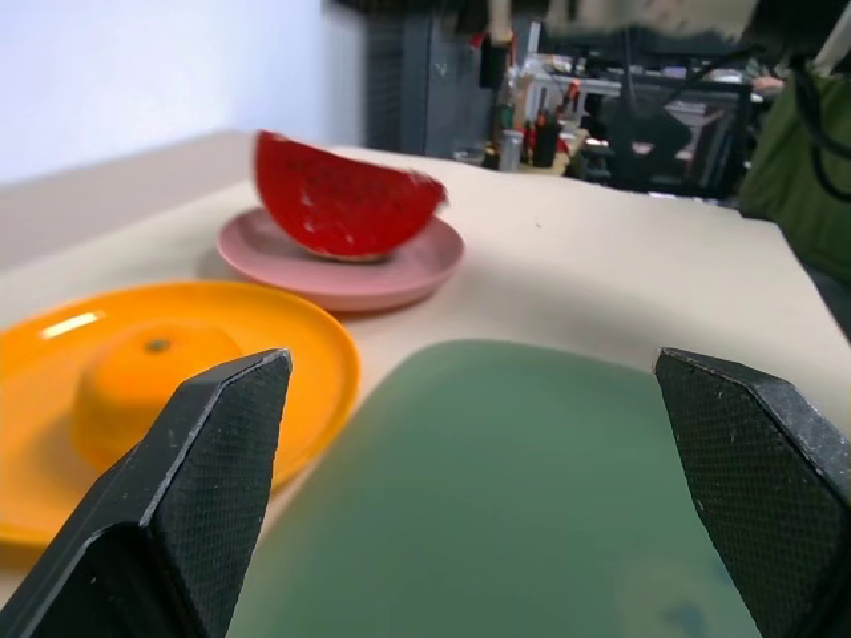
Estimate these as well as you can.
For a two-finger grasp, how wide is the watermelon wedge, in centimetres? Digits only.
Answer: 7.6
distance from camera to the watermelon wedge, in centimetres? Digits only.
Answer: 40.5
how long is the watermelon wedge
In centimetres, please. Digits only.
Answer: 13.1
